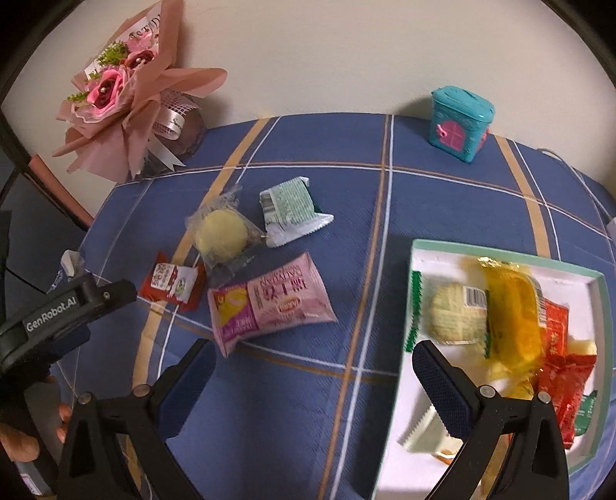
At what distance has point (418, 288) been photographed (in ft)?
0.576

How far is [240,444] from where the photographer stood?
15.9 cm

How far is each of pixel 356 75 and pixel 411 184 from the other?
21.4 cm

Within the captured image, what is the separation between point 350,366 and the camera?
17.6cm

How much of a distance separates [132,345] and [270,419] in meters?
0.197

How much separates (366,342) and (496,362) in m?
0.110

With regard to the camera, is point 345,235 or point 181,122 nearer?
point 345,235

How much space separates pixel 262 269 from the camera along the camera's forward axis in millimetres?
229

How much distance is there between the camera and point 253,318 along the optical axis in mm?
174

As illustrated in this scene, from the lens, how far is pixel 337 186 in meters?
0.258

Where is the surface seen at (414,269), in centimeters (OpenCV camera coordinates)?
(9.0, -0.1, 19.3)

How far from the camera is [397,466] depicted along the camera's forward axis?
0.129 m

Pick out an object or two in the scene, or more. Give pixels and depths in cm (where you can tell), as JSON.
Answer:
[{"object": "clear-wrapped yellow cake", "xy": [221, 233]}, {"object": "pink packet", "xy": [270, 304], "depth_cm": 17.6}, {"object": "teal toy house", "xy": [460, 121], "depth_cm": 20.2}, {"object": "pink paper bouquet", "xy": [127, 92]}, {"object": "green-white packet", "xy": [291, 210], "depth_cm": 22.2}, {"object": "red biscuit pack", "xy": [173, 283], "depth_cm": 21.5}]

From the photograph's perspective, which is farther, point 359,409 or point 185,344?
point 185,344

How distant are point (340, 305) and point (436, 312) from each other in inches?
3.18

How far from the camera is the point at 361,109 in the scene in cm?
32.4

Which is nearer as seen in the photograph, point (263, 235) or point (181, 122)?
point (263, 235)

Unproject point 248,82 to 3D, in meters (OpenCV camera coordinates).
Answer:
(-0.113, -0.336, 0.310)
